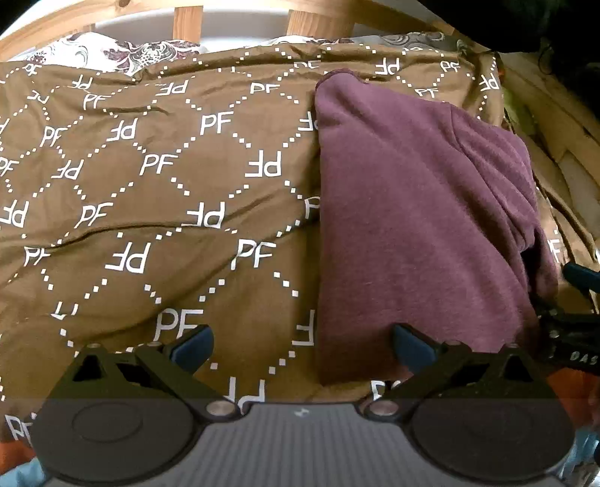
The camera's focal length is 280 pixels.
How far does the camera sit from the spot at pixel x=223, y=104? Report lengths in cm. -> 24.1
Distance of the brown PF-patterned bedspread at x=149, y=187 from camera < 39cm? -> Yep
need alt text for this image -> Gripper's view of a folded plum-colored garment on brown bedding with a white letter print.
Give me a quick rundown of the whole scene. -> A folded maroon or plum garment lies on brown fabric printed with white PF letters and dotted lines. Light wooden slats run behind it, with some white patterned cloth along the top. Black gripper parts with blue pads show at the bottom, and more black hardware is at the right.
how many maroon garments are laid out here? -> Just one
